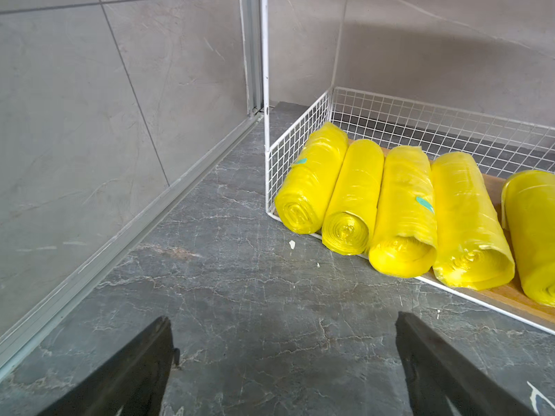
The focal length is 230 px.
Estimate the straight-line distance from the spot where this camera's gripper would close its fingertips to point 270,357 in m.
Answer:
0.097

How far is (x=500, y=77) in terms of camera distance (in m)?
0.368

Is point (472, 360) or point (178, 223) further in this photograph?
point (178, 223)

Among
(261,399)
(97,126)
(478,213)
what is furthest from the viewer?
(97,126)

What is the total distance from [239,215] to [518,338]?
269mm

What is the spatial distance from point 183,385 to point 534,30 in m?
0.595

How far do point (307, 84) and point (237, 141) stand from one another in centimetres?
22.1

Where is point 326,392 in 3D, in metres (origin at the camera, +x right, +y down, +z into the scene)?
(0.034, 0.117, 0.162)

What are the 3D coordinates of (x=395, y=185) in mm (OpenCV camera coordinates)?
(117, -21, 224)

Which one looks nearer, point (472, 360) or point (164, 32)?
point (472, 360)

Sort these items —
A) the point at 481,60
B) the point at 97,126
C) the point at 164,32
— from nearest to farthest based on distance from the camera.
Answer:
the point at 97,126 → the point at 164,32 → the point at 481,60

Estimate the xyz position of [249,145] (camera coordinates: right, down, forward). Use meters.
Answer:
(-0.045, -0.097, 0.378)

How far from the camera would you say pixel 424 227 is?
0.181 metres

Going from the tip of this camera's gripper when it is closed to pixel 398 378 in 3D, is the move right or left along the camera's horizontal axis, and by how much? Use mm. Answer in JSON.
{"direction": "right", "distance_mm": 83}

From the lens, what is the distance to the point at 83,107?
24.4 cm

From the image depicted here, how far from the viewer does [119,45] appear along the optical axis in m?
0.259

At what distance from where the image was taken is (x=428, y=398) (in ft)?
0.262

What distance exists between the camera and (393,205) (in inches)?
8.21

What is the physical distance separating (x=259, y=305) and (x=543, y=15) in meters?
0.533

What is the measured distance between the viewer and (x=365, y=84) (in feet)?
1.495

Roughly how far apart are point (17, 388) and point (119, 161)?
213 millimetres

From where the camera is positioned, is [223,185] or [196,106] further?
[196,106]

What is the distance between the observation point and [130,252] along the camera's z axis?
238 mm

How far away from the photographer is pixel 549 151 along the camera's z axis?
37.2 cm

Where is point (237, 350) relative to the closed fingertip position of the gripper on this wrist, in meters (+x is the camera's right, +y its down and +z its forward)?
(-0.033, 0.053, 0.082)

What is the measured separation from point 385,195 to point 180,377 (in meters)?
0.219

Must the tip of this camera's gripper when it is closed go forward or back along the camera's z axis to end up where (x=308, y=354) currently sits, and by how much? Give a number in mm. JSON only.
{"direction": "forward", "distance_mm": 80}
